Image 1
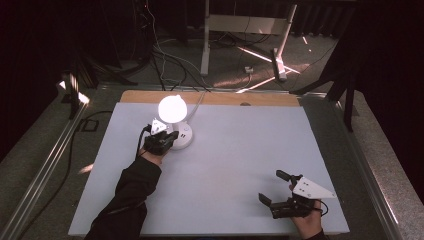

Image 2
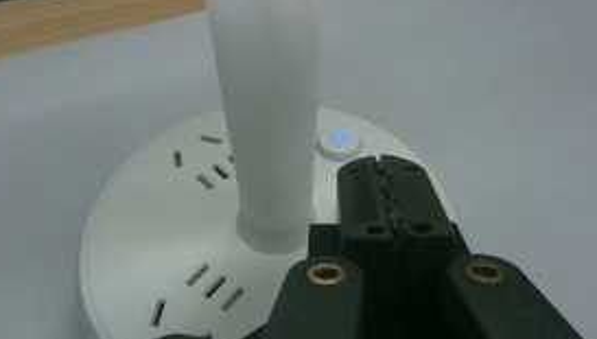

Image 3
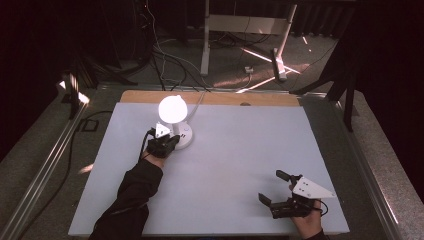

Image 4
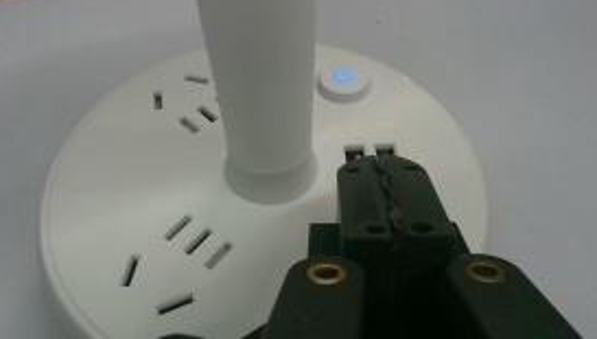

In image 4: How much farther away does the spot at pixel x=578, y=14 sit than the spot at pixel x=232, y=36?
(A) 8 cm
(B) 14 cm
B
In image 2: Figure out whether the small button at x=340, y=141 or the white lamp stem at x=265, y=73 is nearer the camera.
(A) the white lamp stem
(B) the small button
A
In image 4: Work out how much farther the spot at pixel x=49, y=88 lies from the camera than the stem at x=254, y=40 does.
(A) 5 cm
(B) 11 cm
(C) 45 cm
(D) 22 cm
B
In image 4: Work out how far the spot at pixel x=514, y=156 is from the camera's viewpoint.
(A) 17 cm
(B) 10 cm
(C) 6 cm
A
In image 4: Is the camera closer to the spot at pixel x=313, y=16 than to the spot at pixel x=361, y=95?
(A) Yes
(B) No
A
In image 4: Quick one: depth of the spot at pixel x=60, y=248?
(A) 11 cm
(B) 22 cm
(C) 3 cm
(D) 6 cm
A
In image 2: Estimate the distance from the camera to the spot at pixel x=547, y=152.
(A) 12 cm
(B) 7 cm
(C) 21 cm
C
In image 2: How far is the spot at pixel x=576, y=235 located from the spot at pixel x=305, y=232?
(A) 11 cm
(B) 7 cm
A
